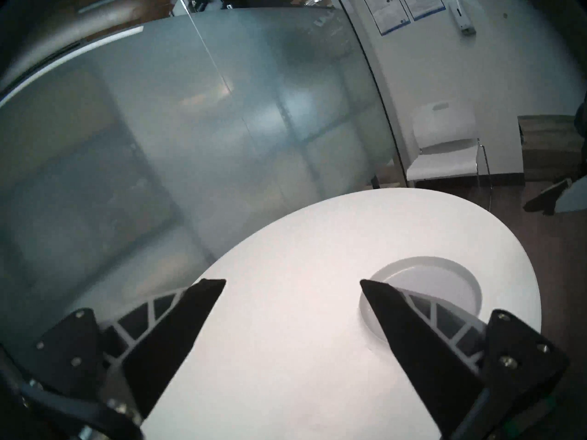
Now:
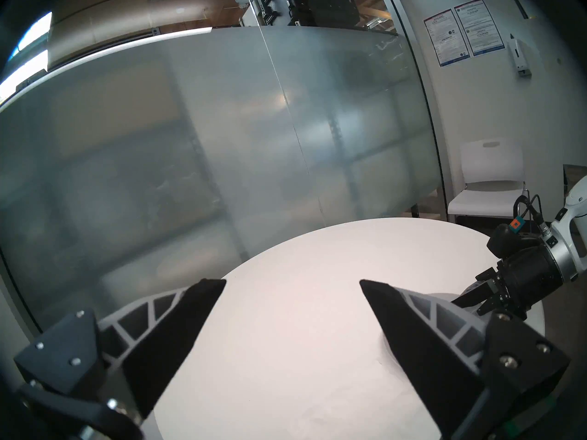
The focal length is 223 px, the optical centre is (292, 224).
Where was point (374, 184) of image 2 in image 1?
[332, 162]
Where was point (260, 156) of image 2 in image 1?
[210, 150]
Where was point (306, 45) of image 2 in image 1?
[242, 28]
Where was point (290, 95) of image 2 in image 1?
[232, 83]
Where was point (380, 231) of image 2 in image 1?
[344, 209]
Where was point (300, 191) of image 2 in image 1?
[259, 180]
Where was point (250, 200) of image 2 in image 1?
[207, 199]
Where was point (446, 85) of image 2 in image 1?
[390, 54]
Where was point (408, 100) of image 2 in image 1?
[353, 73]
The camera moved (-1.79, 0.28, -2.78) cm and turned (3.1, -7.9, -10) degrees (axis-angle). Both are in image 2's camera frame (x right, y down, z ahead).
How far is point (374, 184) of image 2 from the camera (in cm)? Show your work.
Same point in image 1: (332, 162)
Lens distortion: small
With the camera's turn undone = (332, 162) rotated by (-3.1, 7.9, 10) degrees = (373, 183)
Disparity in x = 373 − 374 = -1 px, too small to triangulate
Depth ≈ 139.1 cm
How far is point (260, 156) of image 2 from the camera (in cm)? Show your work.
Same point in image 1: (210, 150)
Lens distortion: small
With the camera's turn undone = (210, 150) rotated by (-3.1, 7.9, 10) degrees = (256, 156)
Disparity in x = 256 − 260 = -4 px, too small to triangulate
Depth ≈ 100.5 cm
